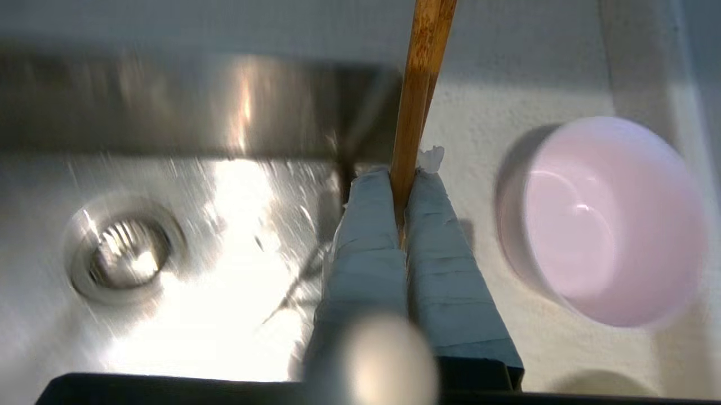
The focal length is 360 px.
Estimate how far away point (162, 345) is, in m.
0.390
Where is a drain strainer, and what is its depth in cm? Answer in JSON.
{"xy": [126, 241], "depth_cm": 40.2}
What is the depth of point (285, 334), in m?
0.410
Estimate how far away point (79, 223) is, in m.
0.396
